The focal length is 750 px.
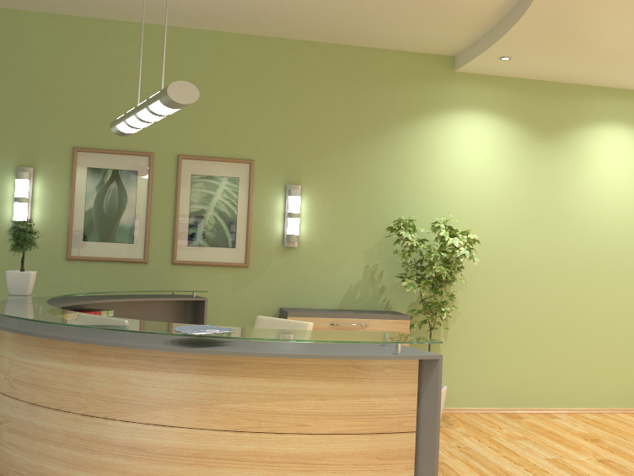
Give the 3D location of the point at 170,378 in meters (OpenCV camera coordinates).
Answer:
(-0.63, 0.61, 3.26)

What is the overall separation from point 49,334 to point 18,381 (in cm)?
41

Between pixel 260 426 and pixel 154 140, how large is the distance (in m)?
4.11

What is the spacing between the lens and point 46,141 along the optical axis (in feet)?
21.6

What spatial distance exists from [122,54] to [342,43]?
204cm

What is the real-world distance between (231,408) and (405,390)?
77 cm

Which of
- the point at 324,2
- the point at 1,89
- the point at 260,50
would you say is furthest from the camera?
the point at 260,50

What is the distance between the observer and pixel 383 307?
7.18 meters

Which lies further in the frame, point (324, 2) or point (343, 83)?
point (343, 83)

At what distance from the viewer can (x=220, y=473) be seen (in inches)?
127

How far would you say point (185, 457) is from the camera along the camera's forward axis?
324cm

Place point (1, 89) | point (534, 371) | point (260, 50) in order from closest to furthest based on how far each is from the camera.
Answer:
point (1, 89) < point (260, 50) < point (534, 371)

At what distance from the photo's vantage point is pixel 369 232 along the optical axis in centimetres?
716

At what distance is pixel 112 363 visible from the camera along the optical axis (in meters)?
3.34

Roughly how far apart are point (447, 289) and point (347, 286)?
1.00 metres

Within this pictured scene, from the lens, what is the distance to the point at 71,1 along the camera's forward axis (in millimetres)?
6225

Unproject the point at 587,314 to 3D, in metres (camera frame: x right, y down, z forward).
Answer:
(2.76, 0.78, 7.62)

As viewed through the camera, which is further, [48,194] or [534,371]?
[534,371]

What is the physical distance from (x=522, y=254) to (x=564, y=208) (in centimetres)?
66

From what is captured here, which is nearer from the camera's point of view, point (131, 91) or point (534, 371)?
point (131, 91)

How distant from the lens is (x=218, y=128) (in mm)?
6876

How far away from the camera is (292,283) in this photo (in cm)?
700

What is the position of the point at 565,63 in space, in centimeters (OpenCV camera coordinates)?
(230, -161, 687)
